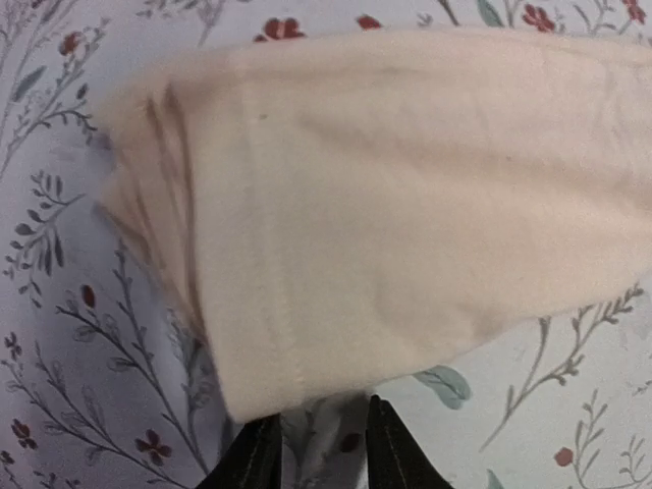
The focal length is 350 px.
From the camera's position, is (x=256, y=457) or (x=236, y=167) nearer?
(x=256, y=457)

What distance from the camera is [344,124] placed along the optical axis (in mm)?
93

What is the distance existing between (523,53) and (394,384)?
11.6cm

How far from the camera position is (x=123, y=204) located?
0.099 meters

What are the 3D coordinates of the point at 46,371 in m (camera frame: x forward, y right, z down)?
(0.100, -0.109, 0.052)

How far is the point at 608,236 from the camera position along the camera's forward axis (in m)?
0.090

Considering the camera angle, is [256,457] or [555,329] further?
[555,329]

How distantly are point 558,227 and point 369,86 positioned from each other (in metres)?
0.071

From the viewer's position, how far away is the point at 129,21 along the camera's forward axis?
0.330 ft

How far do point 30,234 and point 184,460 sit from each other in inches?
4.00

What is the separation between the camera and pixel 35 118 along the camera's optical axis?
10.2 cm

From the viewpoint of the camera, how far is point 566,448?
0.299 ft

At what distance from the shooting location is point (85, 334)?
99mm

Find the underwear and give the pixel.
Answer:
[408, 204]

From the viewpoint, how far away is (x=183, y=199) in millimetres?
95

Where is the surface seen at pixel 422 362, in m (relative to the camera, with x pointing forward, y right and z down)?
(0.092, 0.028, 0.035)
